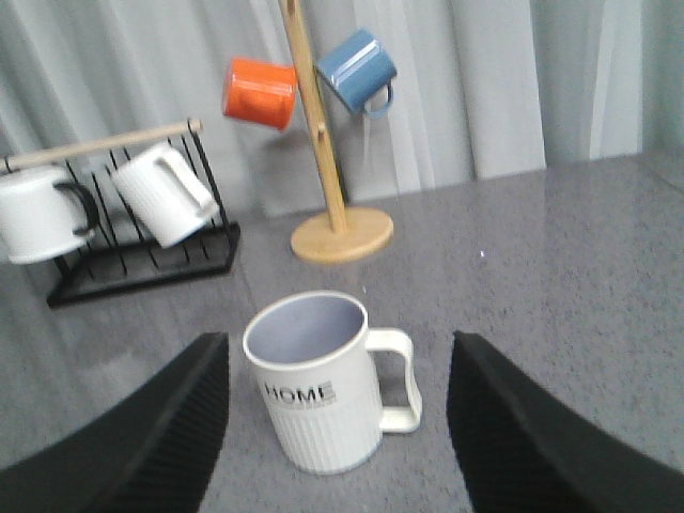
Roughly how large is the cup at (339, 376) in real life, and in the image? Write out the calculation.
Real size ≈ 11.9 cm
Endpoints: (306, 292), (370, 455)
Size in pixels = √((370 - 306)² + (455 - 292)²) = 175 px
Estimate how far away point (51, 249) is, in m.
0.61
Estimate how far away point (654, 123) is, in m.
0.69
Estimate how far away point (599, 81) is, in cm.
65.1
